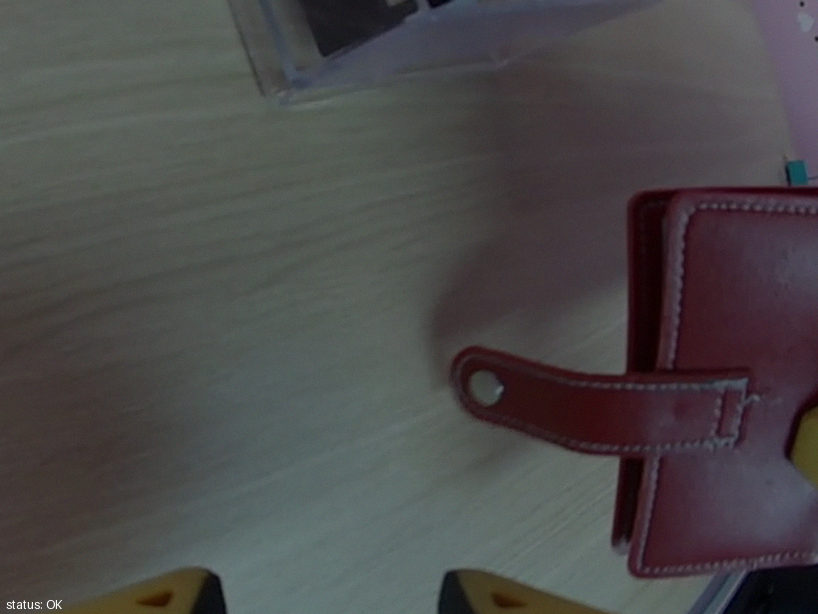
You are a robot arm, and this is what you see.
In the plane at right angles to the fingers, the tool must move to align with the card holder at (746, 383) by ninety-six millimetres to the right and sixteen millimetres up.
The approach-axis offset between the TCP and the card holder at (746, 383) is thirty-one millimetres.
